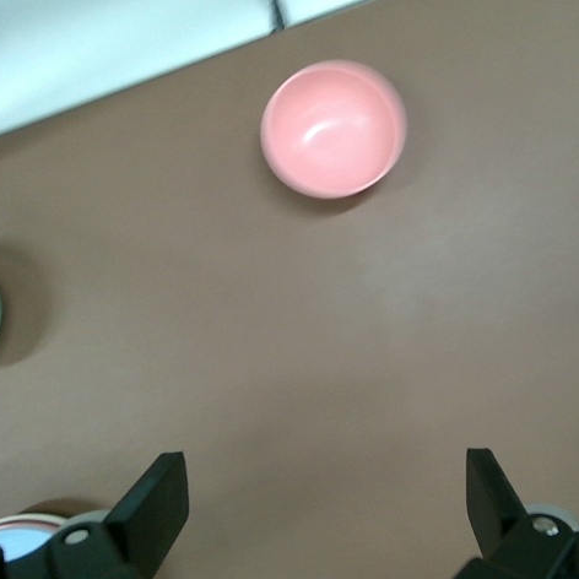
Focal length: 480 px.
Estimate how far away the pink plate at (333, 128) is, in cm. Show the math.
Real size ≈ 13.8 cm
Edge pixels: (286, 81), (381, 177)
Apparent size = √((381 - 286)² + (177 - 81)²) = 135 px
Depth = focal length · real size / apparent size = 480 · 13.8 / 135 = 49.1 cm
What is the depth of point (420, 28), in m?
0.533
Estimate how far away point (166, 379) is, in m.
0.505
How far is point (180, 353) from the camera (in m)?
0.507
